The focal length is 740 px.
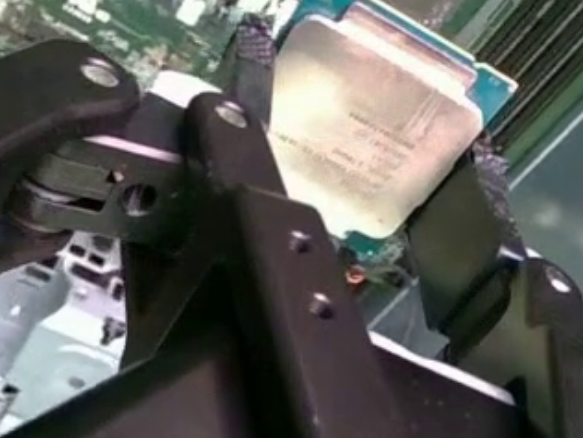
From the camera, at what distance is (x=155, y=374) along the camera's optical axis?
7.1 centimetres

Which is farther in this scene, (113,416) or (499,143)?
(499,143)

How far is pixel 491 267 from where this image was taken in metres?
0.128

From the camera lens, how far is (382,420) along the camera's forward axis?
0.069m

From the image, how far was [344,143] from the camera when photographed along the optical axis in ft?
0.481

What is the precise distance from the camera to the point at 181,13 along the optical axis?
0.255 metres

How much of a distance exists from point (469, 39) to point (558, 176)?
2.49 inches

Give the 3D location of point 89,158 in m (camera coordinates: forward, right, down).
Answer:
(0.098, -0.027, -0.008)

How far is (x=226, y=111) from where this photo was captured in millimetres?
110

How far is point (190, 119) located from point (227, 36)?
0.179 metres

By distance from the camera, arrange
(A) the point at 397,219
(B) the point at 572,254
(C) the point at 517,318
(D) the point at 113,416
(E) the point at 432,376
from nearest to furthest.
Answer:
(D) the point at 113,416 → (E) the point at 432,376 → (C) the point at 517,318 → (A) the point at 397,219 → (B) the point at 572,254

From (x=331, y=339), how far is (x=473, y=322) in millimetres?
59

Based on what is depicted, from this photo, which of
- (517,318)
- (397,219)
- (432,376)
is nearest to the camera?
(432,376)

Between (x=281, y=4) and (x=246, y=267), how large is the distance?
203mm

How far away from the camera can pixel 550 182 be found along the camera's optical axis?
28.4cm

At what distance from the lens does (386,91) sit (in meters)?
0.139

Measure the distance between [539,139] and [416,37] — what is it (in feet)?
0.582

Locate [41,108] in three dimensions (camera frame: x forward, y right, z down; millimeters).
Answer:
(91, -31, -14)

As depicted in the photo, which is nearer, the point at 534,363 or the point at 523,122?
the point at 534,363

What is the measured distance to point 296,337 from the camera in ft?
0.238

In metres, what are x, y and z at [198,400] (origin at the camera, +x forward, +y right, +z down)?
(0.070, -0.009, 0.017)

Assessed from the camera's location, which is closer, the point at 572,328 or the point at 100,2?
the point at 572,328

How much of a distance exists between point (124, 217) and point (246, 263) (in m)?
0.031
